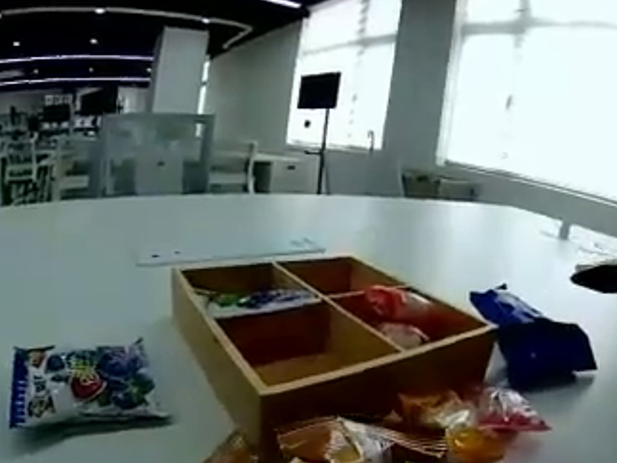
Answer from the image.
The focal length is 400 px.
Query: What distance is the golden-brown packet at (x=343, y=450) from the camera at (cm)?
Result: 10.4 cm
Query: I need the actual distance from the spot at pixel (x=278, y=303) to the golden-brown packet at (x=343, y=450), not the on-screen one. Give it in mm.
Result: 196 mm
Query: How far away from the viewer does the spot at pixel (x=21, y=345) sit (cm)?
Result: 26.9 cm
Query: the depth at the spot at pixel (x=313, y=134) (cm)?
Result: 418.7 cm
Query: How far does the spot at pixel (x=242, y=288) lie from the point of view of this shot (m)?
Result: 0.383 m
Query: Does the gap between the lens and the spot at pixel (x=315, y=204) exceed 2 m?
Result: no
